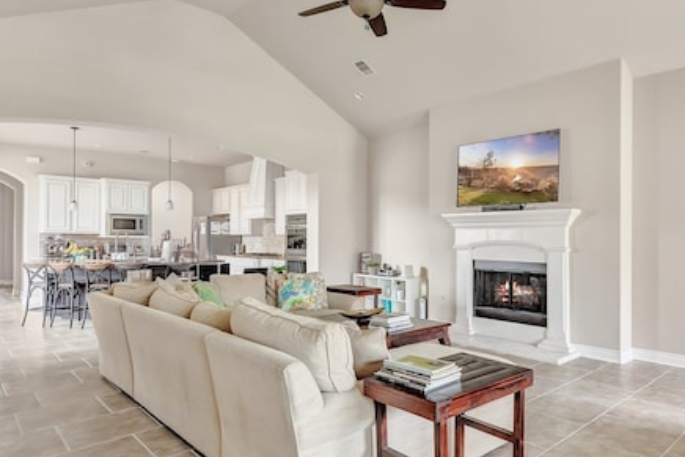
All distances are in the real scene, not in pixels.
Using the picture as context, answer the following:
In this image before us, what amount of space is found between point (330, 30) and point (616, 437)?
16.6 feet

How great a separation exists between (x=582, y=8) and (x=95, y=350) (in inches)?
248

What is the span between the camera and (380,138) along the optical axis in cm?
797

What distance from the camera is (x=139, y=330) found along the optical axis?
12.1ft

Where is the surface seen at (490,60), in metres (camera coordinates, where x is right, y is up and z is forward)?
(1.68, 1.90, 5.29)

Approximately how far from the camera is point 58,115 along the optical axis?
5771 millimetres

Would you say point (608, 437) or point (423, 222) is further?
point (423, 222)

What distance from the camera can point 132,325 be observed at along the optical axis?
3.80 metres

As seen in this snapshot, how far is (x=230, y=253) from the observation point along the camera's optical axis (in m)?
12.2

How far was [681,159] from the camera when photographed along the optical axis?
4.51m

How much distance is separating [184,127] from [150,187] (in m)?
5.59

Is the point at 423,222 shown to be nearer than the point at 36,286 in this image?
Yes

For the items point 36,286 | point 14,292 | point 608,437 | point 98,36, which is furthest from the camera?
point 14,292

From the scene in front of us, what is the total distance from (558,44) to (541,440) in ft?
12.4

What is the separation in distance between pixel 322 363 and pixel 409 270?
5.04 m

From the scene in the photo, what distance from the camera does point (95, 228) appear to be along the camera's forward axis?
10910 millimetres

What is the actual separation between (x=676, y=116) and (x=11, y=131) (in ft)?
33.0

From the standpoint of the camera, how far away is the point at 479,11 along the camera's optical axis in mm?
4706

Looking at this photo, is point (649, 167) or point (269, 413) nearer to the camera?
point (269, 413)

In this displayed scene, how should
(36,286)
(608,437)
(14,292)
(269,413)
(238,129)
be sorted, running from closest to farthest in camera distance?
(269,413), (608,437), (238,129), (36,286), (14,292)

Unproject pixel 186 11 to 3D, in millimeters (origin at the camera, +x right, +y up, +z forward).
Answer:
(-1885, 2668, 6207)

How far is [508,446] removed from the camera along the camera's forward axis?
3.00 m

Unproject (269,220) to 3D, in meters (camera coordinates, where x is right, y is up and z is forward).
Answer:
(-1.44, 0.17, 10.23)
